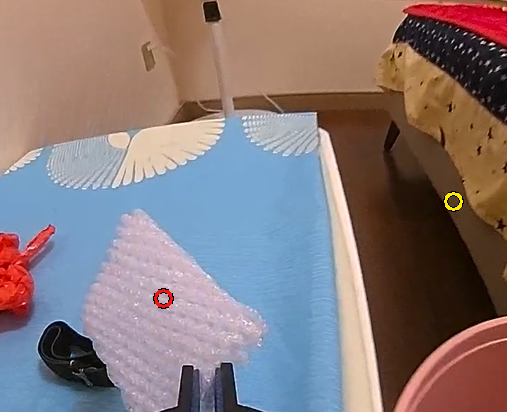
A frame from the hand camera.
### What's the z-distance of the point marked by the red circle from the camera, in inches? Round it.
I'd say 6in.

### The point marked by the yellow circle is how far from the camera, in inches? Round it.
The depth is 28in.

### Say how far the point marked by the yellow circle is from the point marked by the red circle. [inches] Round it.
~27in

